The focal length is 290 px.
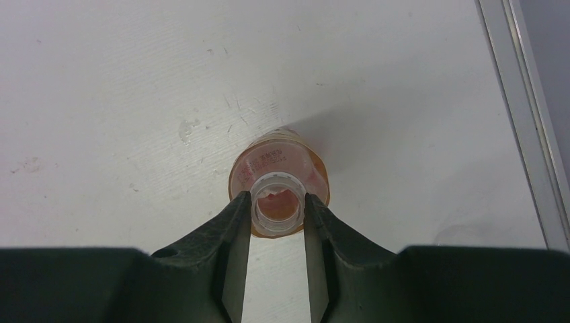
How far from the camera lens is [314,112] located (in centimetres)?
31.4

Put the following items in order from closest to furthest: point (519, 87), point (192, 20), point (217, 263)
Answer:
point (217, 263), point (192, 20), point (519, 87)

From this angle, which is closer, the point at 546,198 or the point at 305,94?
the point at 305,94

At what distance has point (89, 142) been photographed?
0.318m

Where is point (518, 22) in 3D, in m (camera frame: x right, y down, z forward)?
(0.262, -0.154, 0.321)

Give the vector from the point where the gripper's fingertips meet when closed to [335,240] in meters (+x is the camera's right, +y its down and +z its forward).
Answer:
(0.018, 0.005, -0.065)

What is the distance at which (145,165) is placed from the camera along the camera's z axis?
0.321 meters

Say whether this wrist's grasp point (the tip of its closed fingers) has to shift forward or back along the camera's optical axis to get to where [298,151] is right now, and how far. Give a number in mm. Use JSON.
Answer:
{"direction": "forward", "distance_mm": 27}

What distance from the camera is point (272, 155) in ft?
0.570

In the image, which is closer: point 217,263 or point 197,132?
point 217,263

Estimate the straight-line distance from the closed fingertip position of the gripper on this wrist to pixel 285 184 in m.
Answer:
0.010

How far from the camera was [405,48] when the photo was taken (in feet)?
1.002

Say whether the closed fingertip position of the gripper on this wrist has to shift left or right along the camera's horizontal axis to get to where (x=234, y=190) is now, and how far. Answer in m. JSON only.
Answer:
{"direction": "left", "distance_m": 0.026}

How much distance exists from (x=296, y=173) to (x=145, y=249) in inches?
9.97

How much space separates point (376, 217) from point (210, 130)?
20.8cm

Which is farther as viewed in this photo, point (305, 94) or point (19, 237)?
point (19, 237)

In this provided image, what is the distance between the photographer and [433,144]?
31.8 centimetres

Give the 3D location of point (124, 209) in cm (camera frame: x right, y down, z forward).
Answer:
(-17.9, 5.5, 32.8)

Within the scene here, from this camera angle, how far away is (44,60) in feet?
1.007

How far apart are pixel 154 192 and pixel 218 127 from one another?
0.336 ft

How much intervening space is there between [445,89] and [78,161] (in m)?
0.409

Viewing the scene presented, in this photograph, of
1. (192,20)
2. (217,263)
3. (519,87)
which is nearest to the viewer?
(217,263)

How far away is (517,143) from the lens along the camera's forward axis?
321 millimetres

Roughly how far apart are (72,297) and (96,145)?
1.125 feet

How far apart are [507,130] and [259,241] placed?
302mm

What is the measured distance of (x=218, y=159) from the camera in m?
0.321

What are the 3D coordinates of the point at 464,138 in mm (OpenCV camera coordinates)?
(199, -25, 317)
